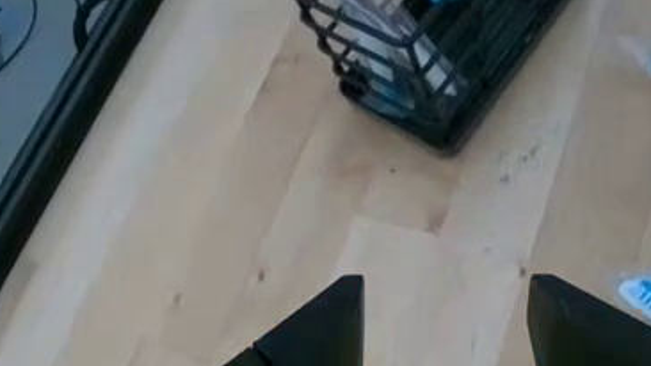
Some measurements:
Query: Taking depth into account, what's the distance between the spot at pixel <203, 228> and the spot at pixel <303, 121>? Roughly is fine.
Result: Approximately 3 in.
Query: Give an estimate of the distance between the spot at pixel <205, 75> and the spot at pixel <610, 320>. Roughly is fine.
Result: Approximately 13 in.
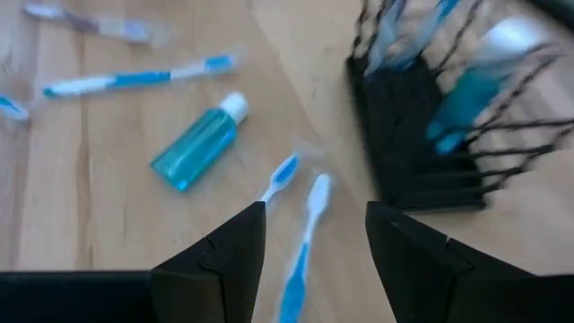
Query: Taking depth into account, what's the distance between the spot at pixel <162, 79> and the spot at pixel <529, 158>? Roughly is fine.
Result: Approximately 13 in.
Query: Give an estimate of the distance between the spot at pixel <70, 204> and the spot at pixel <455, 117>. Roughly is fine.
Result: Approximately 11 in.
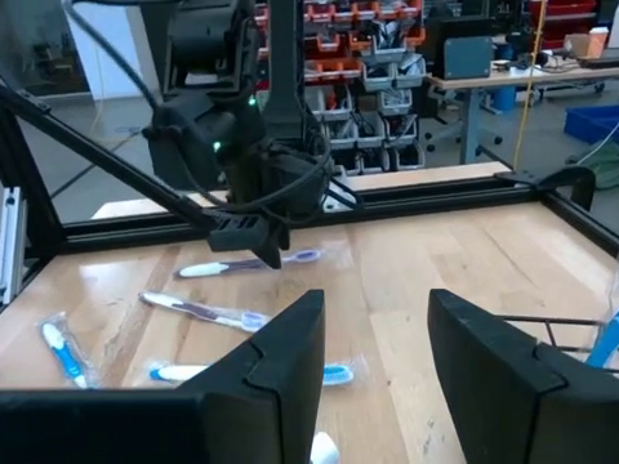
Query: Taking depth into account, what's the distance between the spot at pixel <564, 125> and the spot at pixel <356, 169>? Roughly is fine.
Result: Approximately 94 in.
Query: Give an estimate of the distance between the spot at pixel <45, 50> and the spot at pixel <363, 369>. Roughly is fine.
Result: Approximately 227 in.
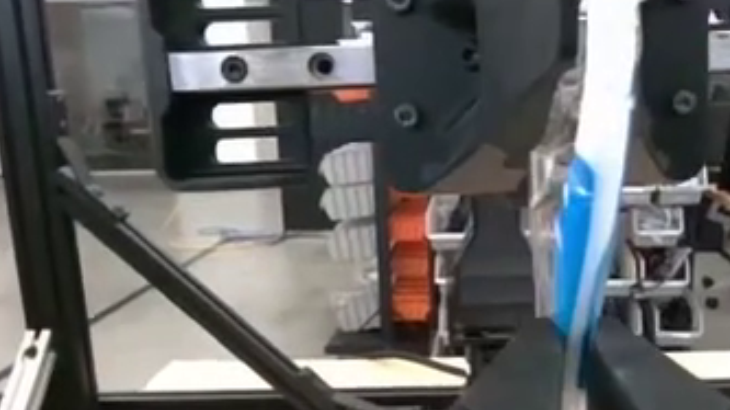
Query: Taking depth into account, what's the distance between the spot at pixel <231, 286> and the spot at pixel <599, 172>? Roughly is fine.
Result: Approximately 151 in.
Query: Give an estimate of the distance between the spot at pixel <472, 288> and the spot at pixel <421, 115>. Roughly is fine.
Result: Approximately 16 in.
